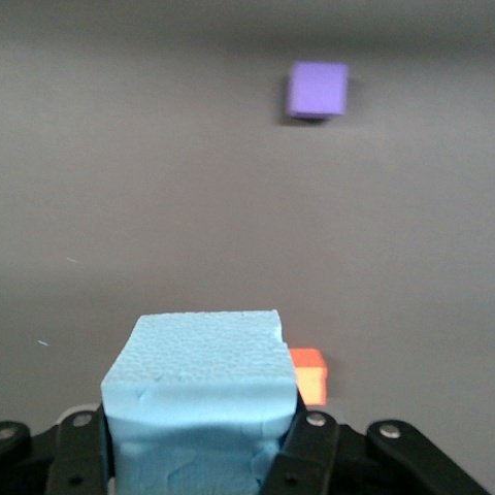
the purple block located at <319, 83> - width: 3 in.
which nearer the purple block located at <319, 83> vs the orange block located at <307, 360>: The purple block.
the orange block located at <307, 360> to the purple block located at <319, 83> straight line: 15 in.
